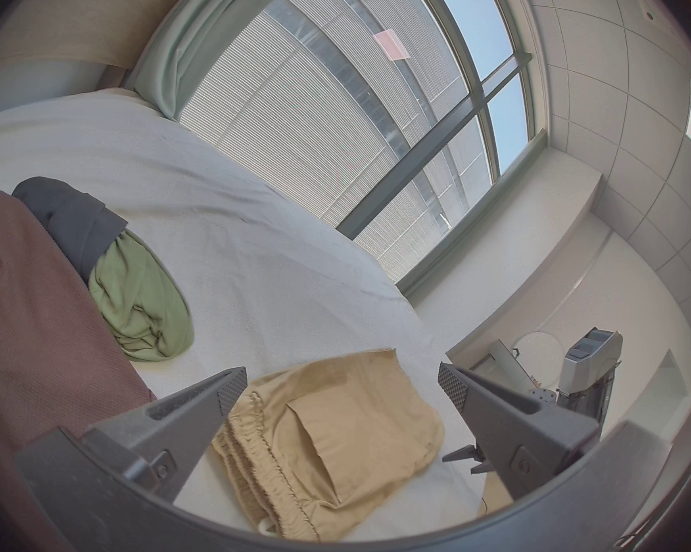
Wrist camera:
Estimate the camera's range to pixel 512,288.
64.5 in
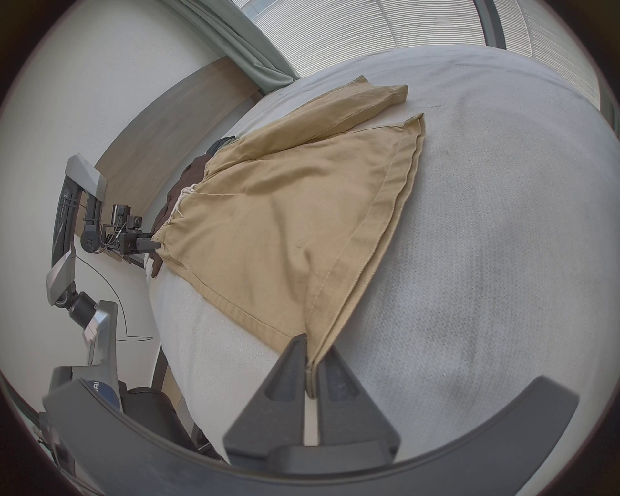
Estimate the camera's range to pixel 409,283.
3.4 in
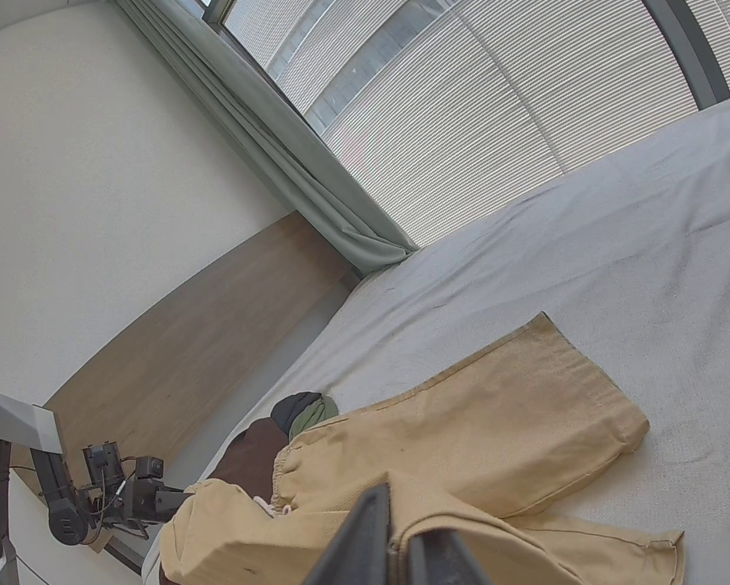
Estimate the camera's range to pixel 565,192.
28.0 in
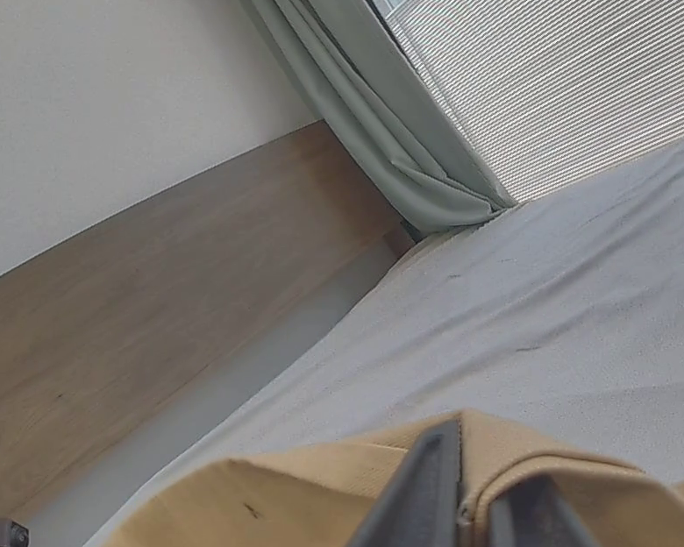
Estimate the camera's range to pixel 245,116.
48.5 in
